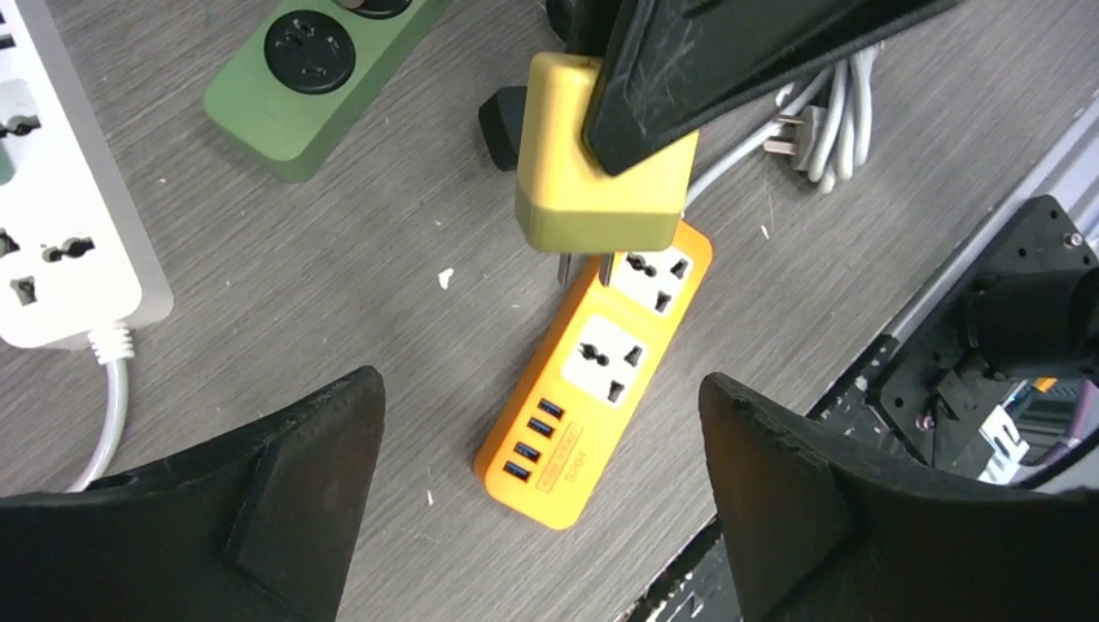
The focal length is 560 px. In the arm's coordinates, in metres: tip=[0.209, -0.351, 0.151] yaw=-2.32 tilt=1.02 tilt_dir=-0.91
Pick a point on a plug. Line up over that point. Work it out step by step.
Plug: at (594, 174)
Where the gripper would land: (474, 382)
Gap right in the image ≈ 0.007 m
Gap up in the image ≈ 0.049 m
Image right, in the arm's axes = (cos(yaw), sin(yaw)) = (cos(-2.32), sin(-2.32)) = (-0.681, -0.732)
Image up, in the arm's axes = (-sin(yaw), cos(yaw)) = (0.732, -0.681)
Move = gap right × image right + gap up × image up = 0.007 × (-0.681, -0.732) + 0.049 × (0.732, -0.681) = (0.031, -0.038) m
Target = tip + move = (0.209, -0.351) + (0.031, -0.038) = (0.240, -0.389) m
Distance to move = √(0.031² + (-0.038)²) = 0.049 m
Lined up before moving (within 0.02 m)? 0.049 ≥ 0.02, so no
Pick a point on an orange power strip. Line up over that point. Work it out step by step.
Orange power strip: at (594, 375)
Where the gripper would land: (474, 382)
Gap right in the image ≈ 0.051 m
Gap up in the image ≈ 0.004 m
Image right, in the arm's axes = (cos(yaw), sin(yaw)) = (cos(-2.32), sin(-2.32)) = (-0.681, -0.732)
Image up, in the arm's axes = (-sin(yaw), cos(yaw)) = (0.732, -0.681)
Move = gap right × image right + gap up × image up = 0.051 × (-0.681, -0.732) + 0.004 × (0.732, -0.681) = (-0.032, -0.040) m
Target = tip + move = (0.209, -0.351) + (-0.032, -0.040) = (0.177, -0.391) m
Distance to move = √((-0.032)² + (-0.040)²) = 0.051 m
Lined up before moving (within 0.02 m)? 0.051 ≥ 0.02, so no
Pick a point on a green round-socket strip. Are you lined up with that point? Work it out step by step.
Green round-socket strip: at (311, 78)
Where the gripper would land: (474, 382)
Gap right in the image ≈ -0.077 m
Gap up in the image ≈ 0.127 m
Image right, in the arm's axes = (cos(yaw), sin(yaw)) = (cos(-2.32), sin(-2.32)) = (-0.681, -0.732)
Image up, in the arm's axes = (-sin(yaw), cos(yaw)) = (0.732, -0.681)
Move = gap right × image right + gap up × image up = -0.077 × (-0.681, -0.732) + 0.127 × (0.732, -0.681) = (0.145, -0.030) m
Target = tip + move = (0.209, -0.351) + (0.145, -0.030) = (0.354, -0.381) m
Distance to move = √(0.145² + (-0.030)²) = 0.148 m
Lined up (within 0.02 m)? 0.148 ≥ 0.02, so no
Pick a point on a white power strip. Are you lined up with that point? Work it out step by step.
White power strip: at (51, 196)
Where the gripper would land: (474, 382)
Gap right in the image ≈ -0.166 m
Gap up in the image ≈ 0.068 m
Image right, in the arm's axes = (cos(yaw), sin(yaw)) = (cos(-2.32), sin(-2.32)) = (-0.681, -0.732)
Image up, in the arm's axes = (-sin(yaw), cos(yaw)) = (0.732, -0.681)
Move = gap right × image right + gap up × image up = -0.166 × (-0.681, -0.732) + 0.068 × (0.732, -0.681) = (0.163, 0.075) m
Target = tip + move = (0.209, -0.351) + (0.163, 0.075) = (0.372, -0.276) m
Distance to move = √(0.163² + 0.075²) = 0.179 m
Lined up (within 0.02 m)? 0.179 ≥ 0.02, so no
